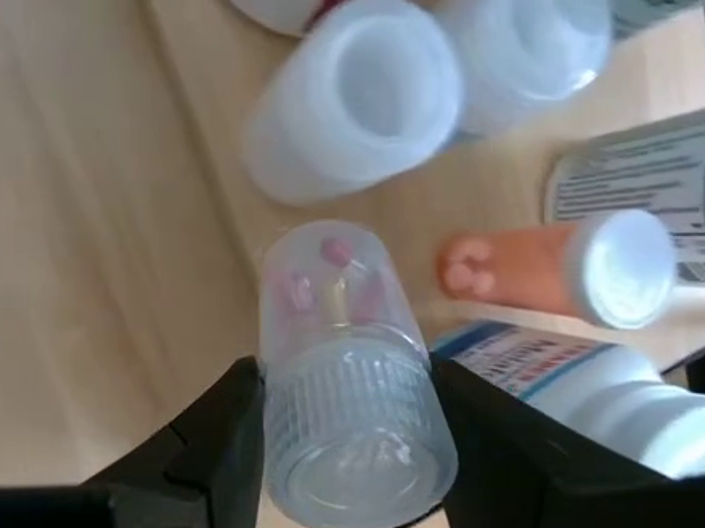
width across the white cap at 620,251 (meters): 0.024
